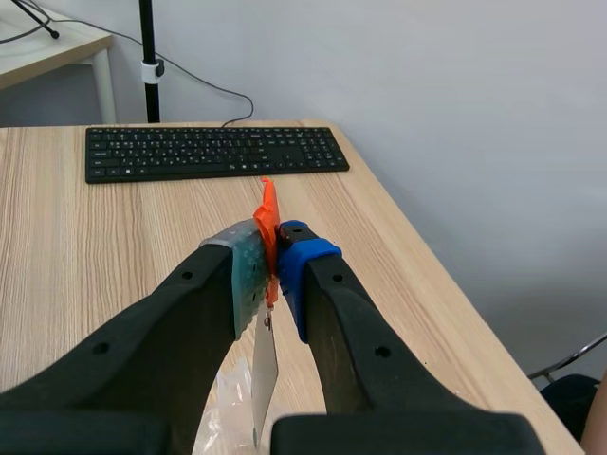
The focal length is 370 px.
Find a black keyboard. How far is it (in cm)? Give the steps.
Pixel: (120, 154)
Edges: (85, 155), (341, 153)
Apparent size = sqrt((341 - 85)^2 + (155 - 153)^2) = 256 px
Real size ≈ 40.9 cm
Distance = focal length * real size / apparent size = 370 * 40.9 / 256 = 59.1 cm
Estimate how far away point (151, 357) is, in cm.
6.8
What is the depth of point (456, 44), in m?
0.61
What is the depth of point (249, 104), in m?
0.81
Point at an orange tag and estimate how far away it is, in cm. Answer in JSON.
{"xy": [266, 217], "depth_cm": 12.2}
